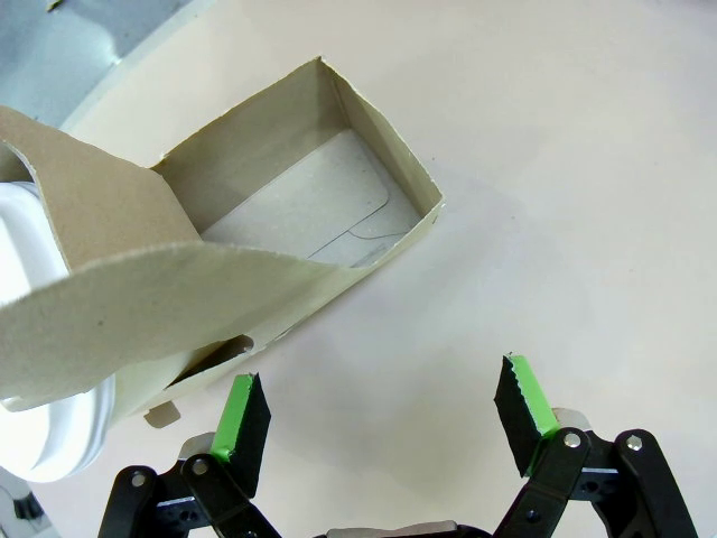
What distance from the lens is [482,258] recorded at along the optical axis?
0.23 meters

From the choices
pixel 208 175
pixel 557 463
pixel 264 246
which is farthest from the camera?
pixel 264 246

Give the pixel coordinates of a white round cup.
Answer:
[70, 435]

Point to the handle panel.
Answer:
(136,303)

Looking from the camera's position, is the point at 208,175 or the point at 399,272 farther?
the point at 399,272

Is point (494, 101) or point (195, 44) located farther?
point (195, 44)

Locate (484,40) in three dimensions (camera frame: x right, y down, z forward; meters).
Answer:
(0.087, -0.161, 0.239)

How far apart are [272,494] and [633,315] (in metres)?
0.26

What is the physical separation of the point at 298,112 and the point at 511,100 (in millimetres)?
138

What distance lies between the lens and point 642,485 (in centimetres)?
6.8

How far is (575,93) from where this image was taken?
22.8 cm

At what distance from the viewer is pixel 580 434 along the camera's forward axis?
88 mm

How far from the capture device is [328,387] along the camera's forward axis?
0.788 feet

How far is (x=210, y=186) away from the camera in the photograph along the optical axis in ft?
0.70

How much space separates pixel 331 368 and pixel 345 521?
0.11 meters

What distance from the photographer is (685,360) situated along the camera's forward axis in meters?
0.21

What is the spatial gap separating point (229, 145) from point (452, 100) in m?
0.14

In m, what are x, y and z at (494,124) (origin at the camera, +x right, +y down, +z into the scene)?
(0.086, -0.095, 0.235)

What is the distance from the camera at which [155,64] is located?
274mm
